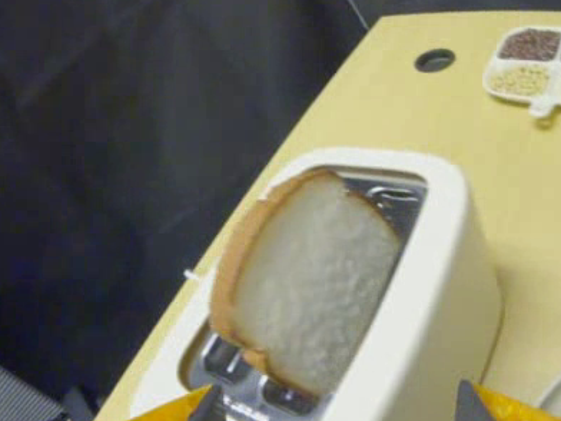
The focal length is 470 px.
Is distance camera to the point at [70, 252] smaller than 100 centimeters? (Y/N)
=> Y.
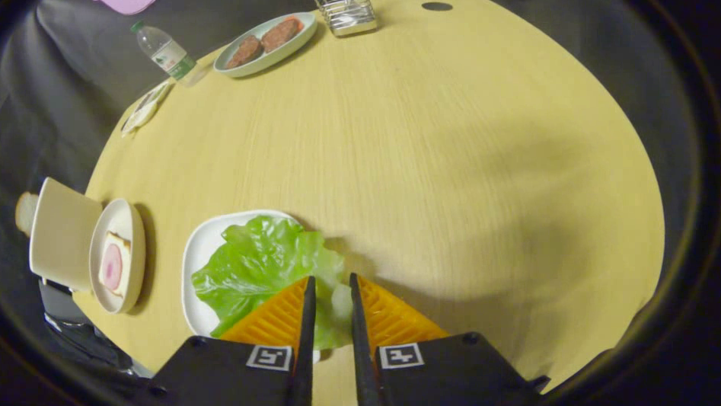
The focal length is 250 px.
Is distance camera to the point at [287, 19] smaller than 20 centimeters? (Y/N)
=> N.
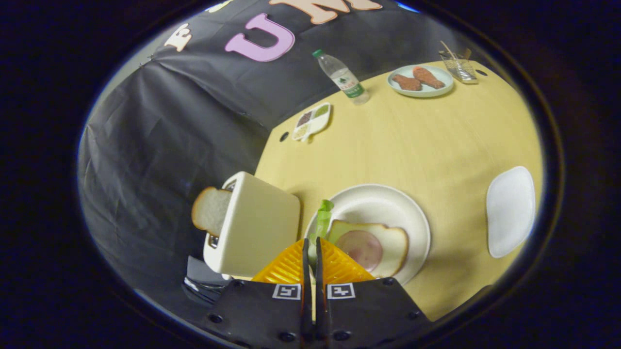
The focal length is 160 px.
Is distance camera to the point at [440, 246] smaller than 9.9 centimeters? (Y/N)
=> N.
